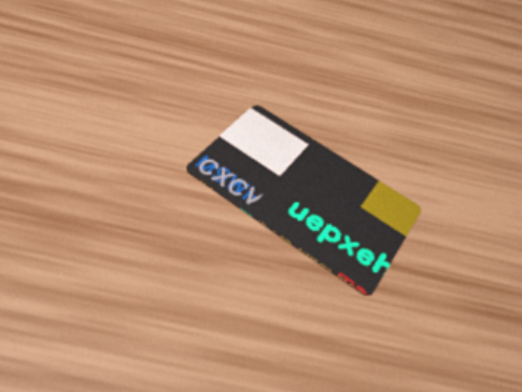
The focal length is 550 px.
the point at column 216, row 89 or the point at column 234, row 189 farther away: the point at column 216, row 89
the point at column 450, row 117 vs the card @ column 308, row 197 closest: the card @ column 308, row 197
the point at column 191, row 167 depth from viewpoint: 0.22m
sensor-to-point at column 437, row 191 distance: 0.24m
